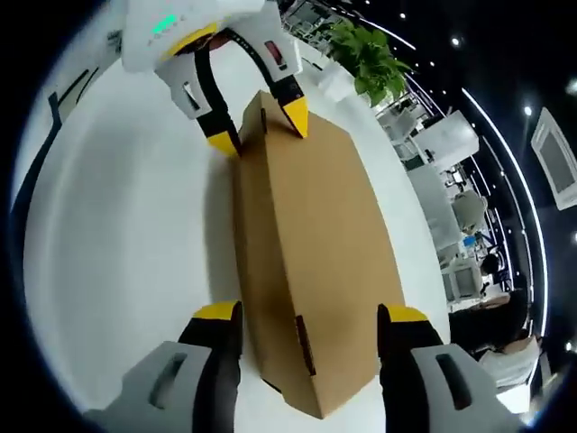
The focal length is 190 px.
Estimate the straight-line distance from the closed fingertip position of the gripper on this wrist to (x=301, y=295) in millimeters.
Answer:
10

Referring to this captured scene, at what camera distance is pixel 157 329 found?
0.438 feet

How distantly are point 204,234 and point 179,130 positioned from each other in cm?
21.9

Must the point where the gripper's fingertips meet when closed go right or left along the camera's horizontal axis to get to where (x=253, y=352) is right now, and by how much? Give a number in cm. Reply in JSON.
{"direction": "left", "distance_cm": 6.3}

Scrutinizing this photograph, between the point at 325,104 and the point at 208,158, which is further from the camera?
the point at 325,104

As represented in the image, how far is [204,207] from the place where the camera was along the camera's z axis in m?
0.235

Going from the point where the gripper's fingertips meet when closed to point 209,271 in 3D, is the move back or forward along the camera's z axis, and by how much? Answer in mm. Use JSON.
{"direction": "forward", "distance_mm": 72}

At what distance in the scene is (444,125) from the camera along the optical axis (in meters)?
3.014

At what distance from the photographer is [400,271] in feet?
1.231

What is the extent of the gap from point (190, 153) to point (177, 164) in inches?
1.31

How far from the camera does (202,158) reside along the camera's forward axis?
10.67 inches

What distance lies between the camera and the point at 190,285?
180mm

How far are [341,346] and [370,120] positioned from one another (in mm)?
1134

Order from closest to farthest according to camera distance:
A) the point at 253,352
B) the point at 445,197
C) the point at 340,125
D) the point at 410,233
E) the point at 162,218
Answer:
the point at 253,352
the point at 162,218
the point at 410,233
the point at 340,125
the point at 445,197

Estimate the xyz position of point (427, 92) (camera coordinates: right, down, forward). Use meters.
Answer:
(3.466, -3.463, 3.383)

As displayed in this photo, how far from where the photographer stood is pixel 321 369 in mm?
103

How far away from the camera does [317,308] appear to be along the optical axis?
130mm

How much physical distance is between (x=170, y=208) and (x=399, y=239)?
0.487 m

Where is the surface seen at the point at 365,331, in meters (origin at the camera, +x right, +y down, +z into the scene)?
(0.058, 0.098, 0.140)

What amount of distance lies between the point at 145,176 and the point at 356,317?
31.8 cm

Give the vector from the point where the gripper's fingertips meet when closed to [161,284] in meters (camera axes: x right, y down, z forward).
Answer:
(-0.165, 0.017, 0.034)

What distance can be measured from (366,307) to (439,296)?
1.565ft

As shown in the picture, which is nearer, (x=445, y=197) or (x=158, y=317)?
(x=158, y=317)

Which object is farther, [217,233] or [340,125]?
[340,125]

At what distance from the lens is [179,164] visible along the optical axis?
0.801ft

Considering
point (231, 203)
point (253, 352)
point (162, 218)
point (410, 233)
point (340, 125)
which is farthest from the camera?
point (340, 125)

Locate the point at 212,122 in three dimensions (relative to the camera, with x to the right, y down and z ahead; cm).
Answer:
(-8.6, -9.6, 15.3)
